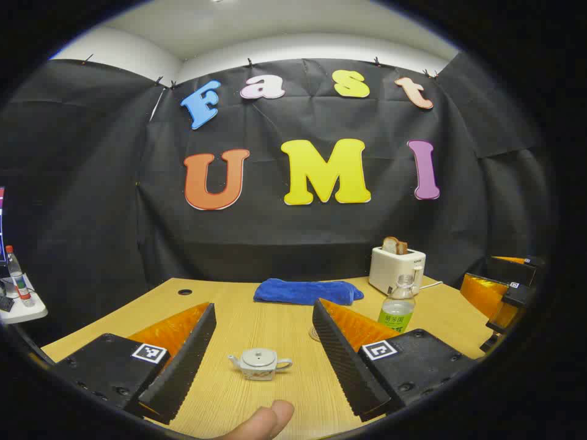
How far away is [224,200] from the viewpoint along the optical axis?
0.750 meters

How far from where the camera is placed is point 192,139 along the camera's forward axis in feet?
2.547

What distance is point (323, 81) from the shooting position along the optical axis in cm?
74.0

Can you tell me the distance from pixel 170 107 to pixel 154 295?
1.090 m

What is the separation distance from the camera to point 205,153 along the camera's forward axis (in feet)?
2.531

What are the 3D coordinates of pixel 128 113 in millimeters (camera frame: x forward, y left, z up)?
(581, 807, 646)

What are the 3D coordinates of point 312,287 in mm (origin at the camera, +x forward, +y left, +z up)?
(601, -69, -247)

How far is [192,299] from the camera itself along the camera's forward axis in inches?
20.78

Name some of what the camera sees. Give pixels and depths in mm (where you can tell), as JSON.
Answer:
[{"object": "clear water bottle", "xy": [398, 304]}, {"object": "small white teapot", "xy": [260, 364], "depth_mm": 208}, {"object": "white toaster", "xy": [396, 269], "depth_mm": 529}, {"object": "coaster", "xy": [314, 334]}, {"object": "blue cloth", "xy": [307, 291], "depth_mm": 581}, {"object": "small side table", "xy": [18, 308]}]

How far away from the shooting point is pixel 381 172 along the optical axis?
710 millimetres

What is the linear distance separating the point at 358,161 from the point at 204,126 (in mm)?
737

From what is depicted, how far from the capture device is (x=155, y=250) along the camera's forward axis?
0.722 meters

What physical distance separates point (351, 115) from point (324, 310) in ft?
2.888

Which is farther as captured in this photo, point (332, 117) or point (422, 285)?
point (332, 117)

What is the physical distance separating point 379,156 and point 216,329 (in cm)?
86.6

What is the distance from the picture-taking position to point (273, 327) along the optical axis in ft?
1.346

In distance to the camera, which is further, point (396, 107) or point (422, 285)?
point (396, 107)

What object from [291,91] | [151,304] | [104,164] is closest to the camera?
[151,304]
